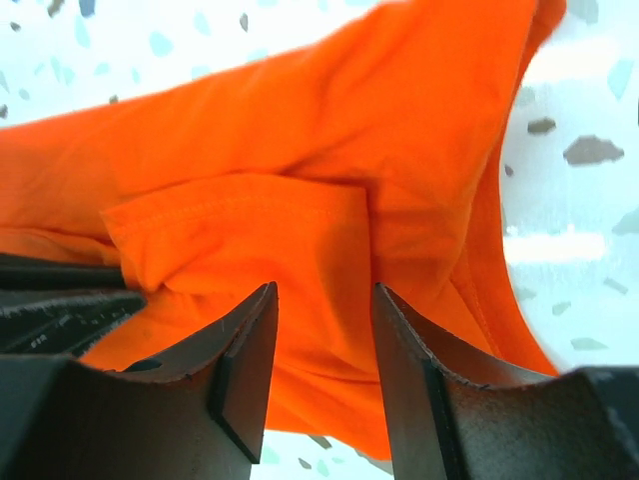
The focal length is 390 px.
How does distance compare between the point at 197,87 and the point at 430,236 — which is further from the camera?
the point at 197,87

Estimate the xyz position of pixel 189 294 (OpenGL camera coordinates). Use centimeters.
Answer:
(-8.0, -2.8, -22.6)

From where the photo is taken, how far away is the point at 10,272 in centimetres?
19.2

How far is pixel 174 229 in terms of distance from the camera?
201 millimetres

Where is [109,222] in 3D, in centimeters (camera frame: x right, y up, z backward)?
(-11.6, 1.3, -20.8)

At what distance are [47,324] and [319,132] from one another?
0.529 ft

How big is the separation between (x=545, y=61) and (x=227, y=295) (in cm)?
18.6

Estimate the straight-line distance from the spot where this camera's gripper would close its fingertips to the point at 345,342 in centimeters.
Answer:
4.5

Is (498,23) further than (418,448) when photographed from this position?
Yes

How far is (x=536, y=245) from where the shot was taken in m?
0.176

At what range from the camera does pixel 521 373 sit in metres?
0.070

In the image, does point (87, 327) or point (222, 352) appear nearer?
point (222, 352)

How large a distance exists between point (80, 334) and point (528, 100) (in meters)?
0.244

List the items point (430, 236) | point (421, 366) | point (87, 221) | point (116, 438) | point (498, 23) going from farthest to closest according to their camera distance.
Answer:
point (87, 221)
point (430, 236)
point (498, 23)
point (421, 366)
point (116, 438)

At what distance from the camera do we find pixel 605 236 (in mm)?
166

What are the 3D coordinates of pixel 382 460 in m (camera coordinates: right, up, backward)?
(0.030, -0.117, -0.214)

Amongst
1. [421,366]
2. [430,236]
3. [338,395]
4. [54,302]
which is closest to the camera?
[421,366]

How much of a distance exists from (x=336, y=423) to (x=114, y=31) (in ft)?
0.818

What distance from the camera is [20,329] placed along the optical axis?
183 millimetres

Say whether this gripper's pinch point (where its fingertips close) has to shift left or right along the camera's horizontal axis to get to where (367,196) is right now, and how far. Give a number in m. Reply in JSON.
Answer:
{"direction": "right", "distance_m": 0.019}

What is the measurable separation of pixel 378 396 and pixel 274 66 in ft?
0.551

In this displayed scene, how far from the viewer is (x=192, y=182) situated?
195 millimetres

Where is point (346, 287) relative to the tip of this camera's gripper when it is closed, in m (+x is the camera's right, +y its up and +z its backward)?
(0.010, -0.001, -0.030)

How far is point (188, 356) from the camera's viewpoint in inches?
3.10

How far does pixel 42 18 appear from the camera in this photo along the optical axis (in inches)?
8.83

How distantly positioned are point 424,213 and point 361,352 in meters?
0.073

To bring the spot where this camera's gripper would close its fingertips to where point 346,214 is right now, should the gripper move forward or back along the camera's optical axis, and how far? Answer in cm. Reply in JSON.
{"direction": "forward", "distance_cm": 2.0}
